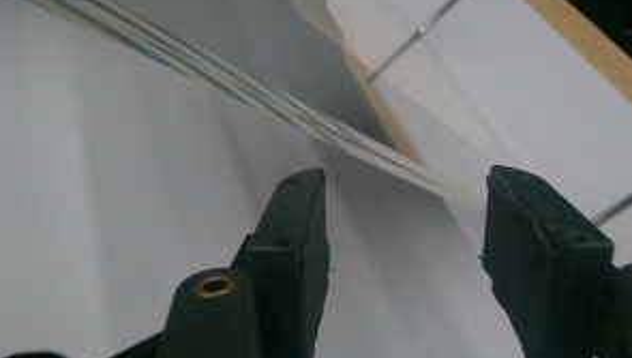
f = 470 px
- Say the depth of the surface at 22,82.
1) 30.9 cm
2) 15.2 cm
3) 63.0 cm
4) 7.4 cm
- 1) 30.9 cm
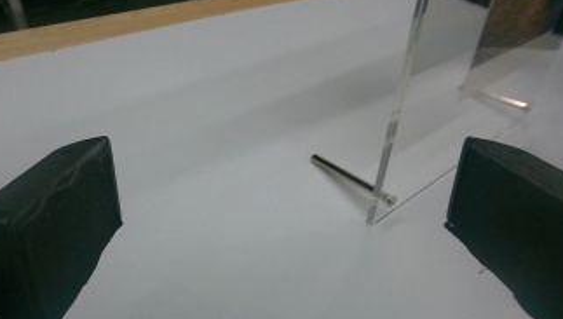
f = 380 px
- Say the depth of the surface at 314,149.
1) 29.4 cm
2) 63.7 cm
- 1) 29.4 cm
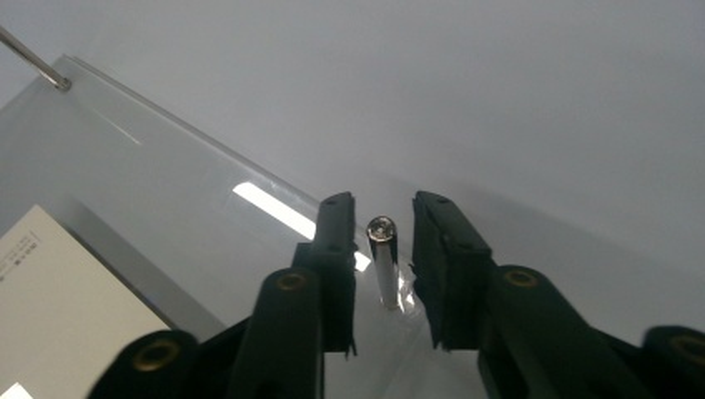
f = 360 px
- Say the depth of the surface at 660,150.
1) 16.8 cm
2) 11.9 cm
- 2) 11.9 cm
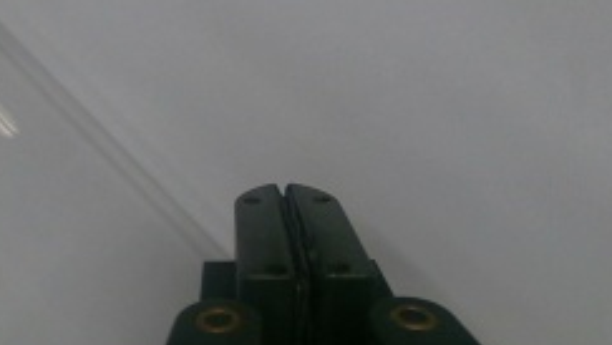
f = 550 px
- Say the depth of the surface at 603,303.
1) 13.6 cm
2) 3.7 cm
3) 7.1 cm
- 1) 13.6 cm
